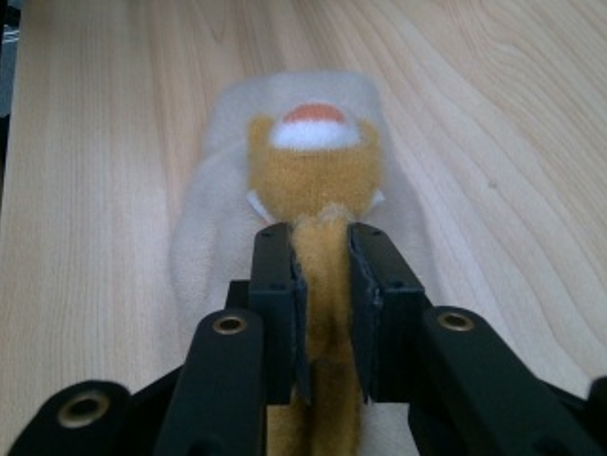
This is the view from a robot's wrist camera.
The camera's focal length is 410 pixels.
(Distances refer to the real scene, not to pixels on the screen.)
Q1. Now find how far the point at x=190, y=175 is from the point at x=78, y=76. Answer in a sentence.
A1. The actual distance between the point at x=78, y=76 and the point at x=190, y=175 is close to 103 millimetres.

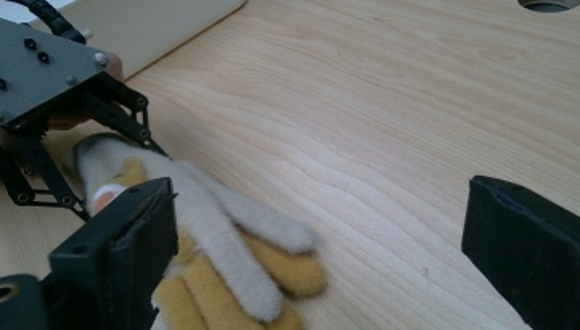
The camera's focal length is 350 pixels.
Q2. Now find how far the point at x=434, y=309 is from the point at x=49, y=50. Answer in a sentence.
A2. The actual distance between the point at x=49, y=50 and the point at x=434, y=309 is close to 230 millimetres.

